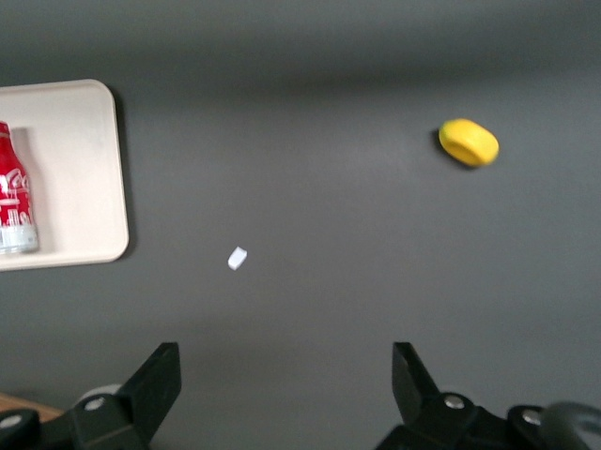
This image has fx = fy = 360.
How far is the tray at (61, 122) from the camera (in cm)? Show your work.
True size ≈ 27.4 cm
Edges: (50, 83), (65, 265)
Apparent size = √((65 - 50)² + (265 - 83)²) = 183 px
Depth = focal length × true size / apparent size = 360 × 27.4 / 183 = 53.9 cm
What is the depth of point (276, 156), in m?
0.544
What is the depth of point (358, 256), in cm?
55.0
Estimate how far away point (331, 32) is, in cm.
53.8
